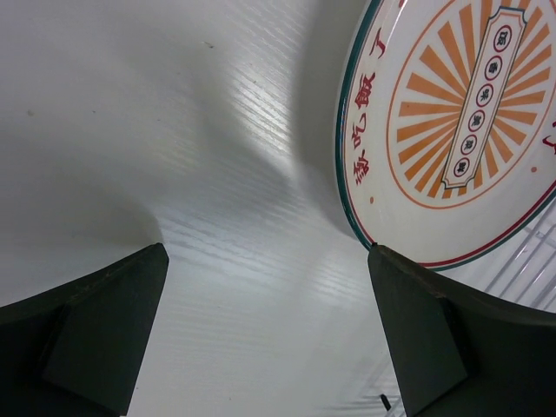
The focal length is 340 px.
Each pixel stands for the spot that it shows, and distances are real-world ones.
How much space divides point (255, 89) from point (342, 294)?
14.1 centimetres

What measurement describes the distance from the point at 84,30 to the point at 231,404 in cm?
22.3

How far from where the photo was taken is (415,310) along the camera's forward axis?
9.9cm

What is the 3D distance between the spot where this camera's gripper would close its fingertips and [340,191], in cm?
4.3

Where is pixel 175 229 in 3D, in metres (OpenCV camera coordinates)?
(-0.048, 0.010, 0.155)

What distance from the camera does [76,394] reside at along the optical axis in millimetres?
83

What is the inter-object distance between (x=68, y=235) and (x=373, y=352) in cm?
23.0

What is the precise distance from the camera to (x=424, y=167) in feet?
0.636

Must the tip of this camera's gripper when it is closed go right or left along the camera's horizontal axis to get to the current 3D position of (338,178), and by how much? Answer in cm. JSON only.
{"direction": "right", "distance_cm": 3.2}

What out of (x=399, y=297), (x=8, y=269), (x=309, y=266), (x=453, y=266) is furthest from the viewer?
(x=453, y=266)

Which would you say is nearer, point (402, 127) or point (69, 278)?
point (69, 278)

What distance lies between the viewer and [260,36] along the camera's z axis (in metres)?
0.133

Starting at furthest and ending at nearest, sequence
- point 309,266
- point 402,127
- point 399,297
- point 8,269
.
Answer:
point 309,266, point 402,127, point 8,269, point 399,297

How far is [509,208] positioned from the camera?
0.230m

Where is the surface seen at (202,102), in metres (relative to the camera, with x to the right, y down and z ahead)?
(-0.031, -0.043, 0.135)

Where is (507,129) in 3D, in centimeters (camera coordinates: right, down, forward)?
(14.0, -4.9, 20.8)

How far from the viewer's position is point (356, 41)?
0.411ft

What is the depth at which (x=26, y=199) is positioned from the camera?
126mm

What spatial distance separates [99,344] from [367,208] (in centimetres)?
13.1

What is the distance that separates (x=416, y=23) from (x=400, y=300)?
0.124 meters

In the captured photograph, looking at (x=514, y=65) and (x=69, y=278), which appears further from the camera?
(x=514, y=65)

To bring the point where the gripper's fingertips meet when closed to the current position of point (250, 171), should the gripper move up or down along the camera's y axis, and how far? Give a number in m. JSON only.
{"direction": "up", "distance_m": 0.036}

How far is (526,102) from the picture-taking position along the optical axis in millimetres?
204

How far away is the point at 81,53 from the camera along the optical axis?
0.372 feet

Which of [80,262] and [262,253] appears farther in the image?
[262,253]

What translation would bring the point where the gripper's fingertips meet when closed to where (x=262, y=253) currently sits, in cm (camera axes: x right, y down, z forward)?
(-0.3, 0.5, 3.1)
